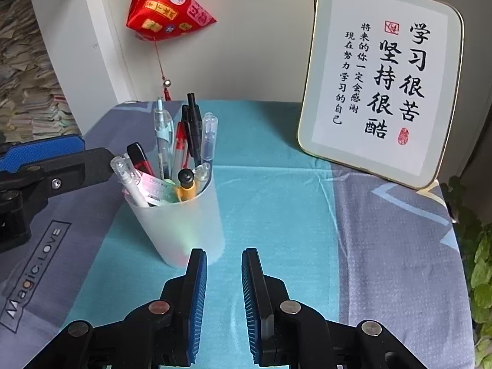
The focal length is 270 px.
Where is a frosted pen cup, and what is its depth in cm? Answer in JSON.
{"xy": [177, 228], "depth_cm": 19.9}
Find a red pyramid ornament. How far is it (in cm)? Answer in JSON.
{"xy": [162, 11], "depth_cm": 44.7}
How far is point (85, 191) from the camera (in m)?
0.344
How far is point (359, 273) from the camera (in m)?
0.220
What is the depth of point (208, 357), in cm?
18.5
